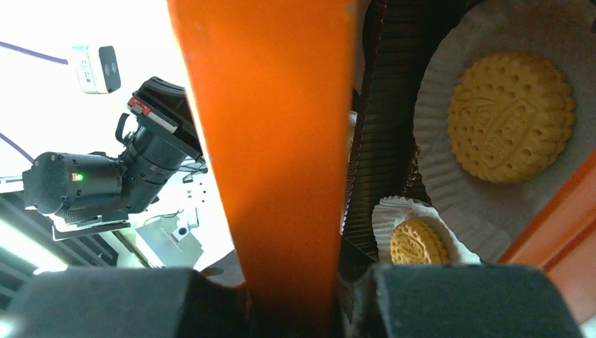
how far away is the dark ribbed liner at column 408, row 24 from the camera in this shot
18.9 cm.

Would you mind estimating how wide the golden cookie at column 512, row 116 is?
5.3 cm.

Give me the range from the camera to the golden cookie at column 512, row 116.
12.1 cm.

